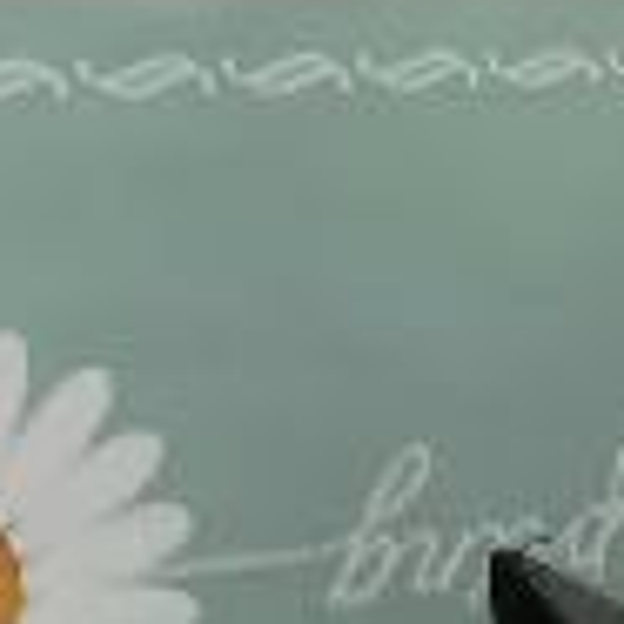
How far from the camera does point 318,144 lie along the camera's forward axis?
14.97 inches

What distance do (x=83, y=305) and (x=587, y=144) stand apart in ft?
0.453

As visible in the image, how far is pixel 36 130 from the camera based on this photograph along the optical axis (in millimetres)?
351

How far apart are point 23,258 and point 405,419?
10.1 cm

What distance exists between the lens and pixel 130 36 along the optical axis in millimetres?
361

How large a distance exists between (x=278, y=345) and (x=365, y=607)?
0.218ft

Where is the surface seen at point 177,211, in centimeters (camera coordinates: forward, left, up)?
(36.5, 3.0, 2.3)

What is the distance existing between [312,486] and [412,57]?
0.346 ft

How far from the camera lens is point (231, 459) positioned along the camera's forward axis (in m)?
0.370

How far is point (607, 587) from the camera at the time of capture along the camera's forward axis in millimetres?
413

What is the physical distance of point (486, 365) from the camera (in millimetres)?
399

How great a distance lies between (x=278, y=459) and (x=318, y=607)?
3.7 centimetres

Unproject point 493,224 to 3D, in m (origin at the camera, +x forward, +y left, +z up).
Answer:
(0.400, -0.044, 0.021)

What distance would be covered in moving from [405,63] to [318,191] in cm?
3.9

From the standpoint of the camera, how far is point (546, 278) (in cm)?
40.7

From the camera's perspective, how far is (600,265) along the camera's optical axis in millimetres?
414

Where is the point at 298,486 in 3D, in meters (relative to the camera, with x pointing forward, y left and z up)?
(0.377, 0.003, -0.041)

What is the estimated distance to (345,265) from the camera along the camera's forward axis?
38.3 cm
